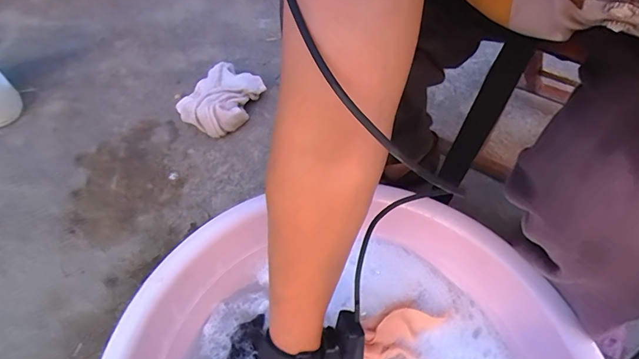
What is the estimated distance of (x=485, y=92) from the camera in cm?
43.4

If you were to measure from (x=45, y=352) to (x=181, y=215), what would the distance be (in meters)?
0.277

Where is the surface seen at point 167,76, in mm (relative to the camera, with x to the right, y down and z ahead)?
(-375, -254, 927)

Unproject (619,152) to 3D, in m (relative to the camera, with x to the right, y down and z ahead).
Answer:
(0.164, -0.015, 0.225)

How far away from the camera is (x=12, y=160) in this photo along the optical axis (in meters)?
0.738

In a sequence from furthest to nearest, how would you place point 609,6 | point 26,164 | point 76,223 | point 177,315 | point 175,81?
point 175,81 → point 26,164 → point 76,223 → point 177,315 → point 609,6

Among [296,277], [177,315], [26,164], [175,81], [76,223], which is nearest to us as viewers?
[296,277]

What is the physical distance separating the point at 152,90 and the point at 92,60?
241mm

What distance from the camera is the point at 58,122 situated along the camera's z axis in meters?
0.819

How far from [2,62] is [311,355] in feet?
3.519

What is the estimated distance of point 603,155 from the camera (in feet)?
0.757

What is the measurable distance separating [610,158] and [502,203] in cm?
48.1

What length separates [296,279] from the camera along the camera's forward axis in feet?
1.009

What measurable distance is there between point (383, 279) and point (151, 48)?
900 millimetres

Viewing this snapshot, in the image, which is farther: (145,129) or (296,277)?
(145,129)

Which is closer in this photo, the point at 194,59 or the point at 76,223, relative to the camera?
the point at 76,223

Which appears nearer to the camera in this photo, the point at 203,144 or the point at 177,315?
the point at 177,315

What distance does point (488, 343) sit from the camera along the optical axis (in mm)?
446

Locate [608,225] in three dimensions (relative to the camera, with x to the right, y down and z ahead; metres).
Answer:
(0.157, 0.025, 0.224)

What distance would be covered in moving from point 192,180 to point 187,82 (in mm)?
340

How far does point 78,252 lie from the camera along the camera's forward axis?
634mm

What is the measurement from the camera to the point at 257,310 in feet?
1.616

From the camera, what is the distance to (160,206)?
688mm
